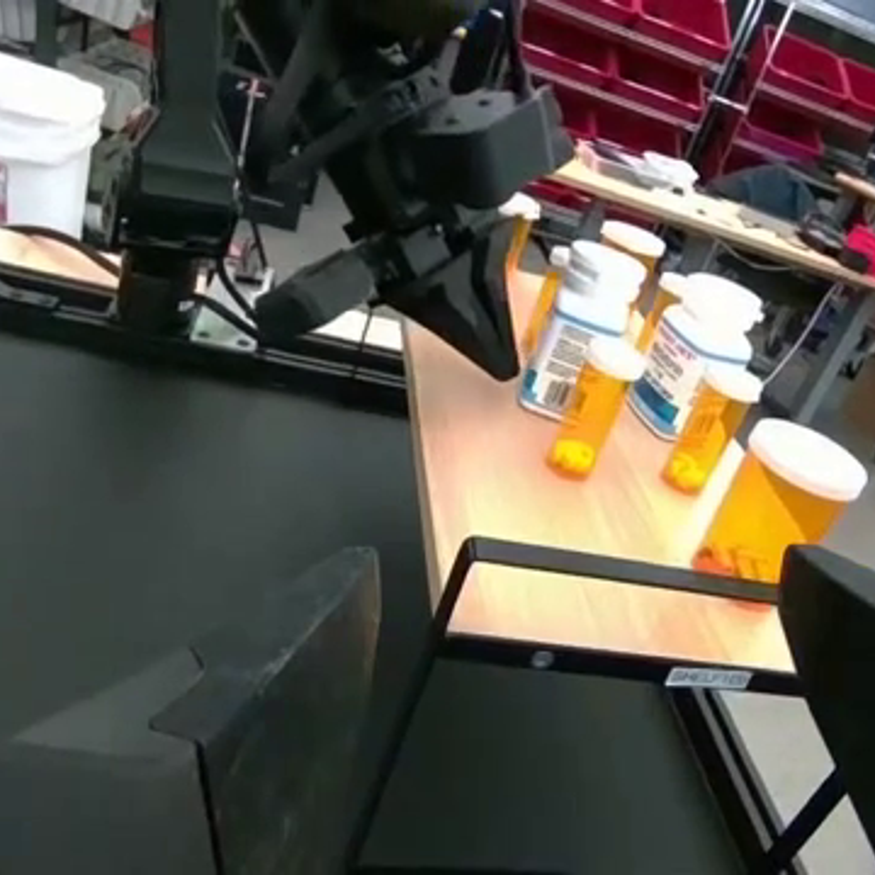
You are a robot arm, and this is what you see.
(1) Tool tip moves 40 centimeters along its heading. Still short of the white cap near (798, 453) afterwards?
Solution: No
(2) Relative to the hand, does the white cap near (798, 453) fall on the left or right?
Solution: The answer is right.
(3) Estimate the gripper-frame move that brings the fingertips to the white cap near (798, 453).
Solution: You'd move 10.3 centimeters right, 5.5 centimeters down and 18.6 centimeters forward.
